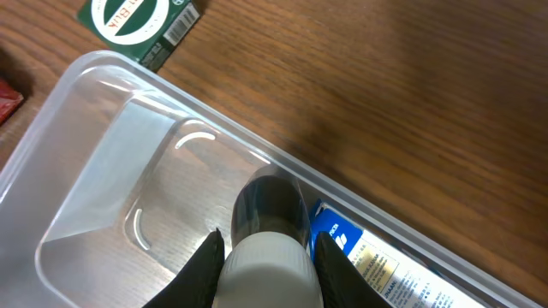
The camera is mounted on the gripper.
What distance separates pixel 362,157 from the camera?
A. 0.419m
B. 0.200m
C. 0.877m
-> B
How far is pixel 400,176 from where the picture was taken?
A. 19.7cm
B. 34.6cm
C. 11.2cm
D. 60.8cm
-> A
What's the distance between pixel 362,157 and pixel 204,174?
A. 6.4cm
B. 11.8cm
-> B
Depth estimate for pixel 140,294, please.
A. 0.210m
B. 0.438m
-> A
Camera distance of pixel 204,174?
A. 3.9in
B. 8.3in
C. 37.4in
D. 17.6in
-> B
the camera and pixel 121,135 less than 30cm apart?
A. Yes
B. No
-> A
